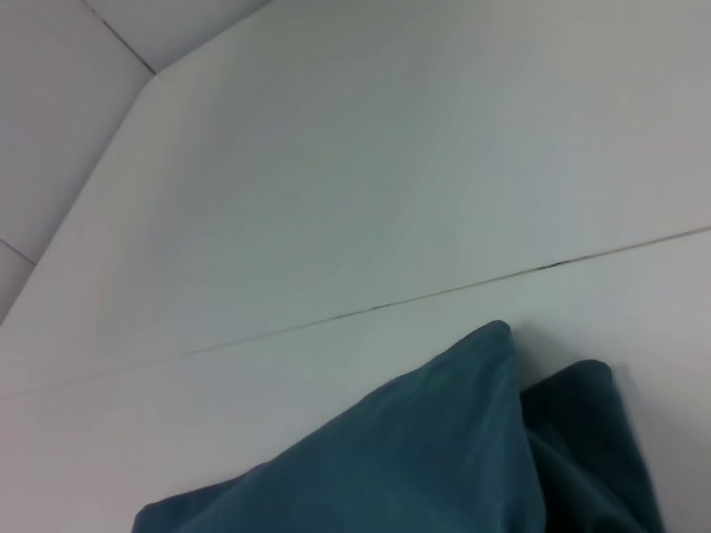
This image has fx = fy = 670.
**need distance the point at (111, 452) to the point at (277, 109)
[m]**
The distance is about 0.389 m.

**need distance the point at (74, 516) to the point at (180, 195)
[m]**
The distance is about 0.362 m.

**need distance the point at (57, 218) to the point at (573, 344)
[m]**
The distance is about 0.839 m.

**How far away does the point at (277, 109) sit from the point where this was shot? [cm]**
Somewhere near 72.4 cm.

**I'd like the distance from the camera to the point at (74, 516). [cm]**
It's 48.5 cm away.

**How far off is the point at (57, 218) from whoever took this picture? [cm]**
The point at (57, 218) sits about 96.1 cm away.

